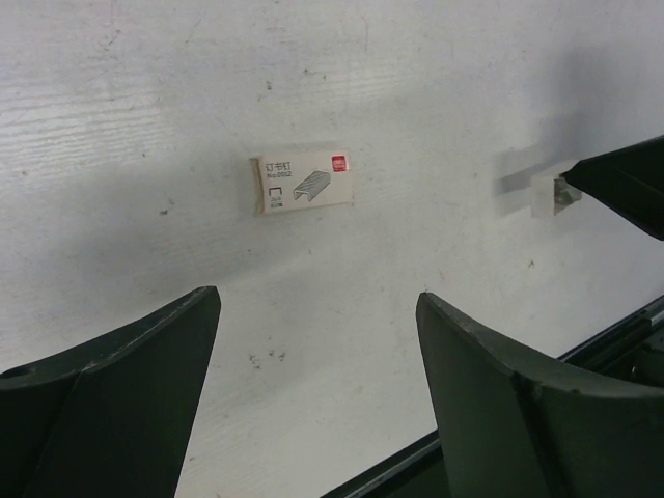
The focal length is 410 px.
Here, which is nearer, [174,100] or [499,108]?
[174,100]

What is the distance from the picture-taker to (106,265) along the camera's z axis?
193mm

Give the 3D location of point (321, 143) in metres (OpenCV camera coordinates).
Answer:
(-0.005, -0.063, 0.234)

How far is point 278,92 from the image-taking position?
0.713 feet

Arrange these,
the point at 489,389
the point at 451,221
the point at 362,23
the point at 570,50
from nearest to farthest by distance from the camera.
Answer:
the point at 489,389
the point at 362,23
the point at 451,221
the point at 570,50

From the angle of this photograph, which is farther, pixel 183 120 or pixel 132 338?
pixel 183 120

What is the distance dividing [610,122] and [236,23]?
0.342 meters

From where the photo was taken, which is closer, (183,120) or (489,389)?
(489,389)

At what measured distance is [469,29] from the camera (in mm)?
270

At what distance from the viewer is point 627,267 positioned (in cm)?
42.3

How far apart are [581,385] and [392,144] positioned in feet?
0.694

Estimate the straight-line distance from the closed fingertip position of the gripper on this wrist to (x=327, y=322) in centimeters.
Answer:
11.1

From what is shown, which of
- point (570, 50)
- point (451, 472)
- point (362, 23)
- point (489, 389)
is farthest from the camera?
point (570, 50)

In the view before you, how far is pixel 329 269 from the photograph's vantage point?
25.1 cm

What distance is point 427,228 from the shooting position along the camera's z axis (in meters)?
0.283

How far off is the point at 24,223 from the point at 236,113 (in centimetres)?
10.8

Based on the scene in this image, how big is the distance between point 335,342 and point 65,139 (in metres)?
0.182

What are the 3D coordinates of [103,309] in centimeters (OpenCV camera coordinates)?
(-10.9, 2.7, 19.5)

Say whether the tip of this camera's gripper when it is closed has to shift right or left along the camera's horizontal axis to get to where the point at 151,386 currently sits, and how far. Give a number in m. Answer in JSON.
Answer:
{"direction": "left", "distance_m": 0.037}

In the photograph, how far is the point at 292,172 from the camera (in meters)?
0.211

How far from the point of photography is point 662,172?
0.808 feet

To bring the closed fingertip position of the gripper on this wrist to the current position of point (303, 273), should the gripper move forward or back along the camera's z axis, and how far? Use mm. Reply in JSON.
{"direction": "forward", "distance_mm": 94}

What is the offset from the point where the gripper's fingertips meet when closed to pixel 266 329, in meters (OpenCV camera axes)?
(-0.032, 0.027, 0.089)

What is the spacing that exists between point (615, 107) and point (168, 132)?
1.255 ft

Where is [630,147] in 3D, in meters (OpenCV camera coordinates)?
(0.190, -0.067, 0.256)

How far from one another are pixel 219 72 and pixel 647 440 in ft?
0.695

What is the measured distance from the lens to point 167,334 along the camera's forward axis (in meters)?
0.104
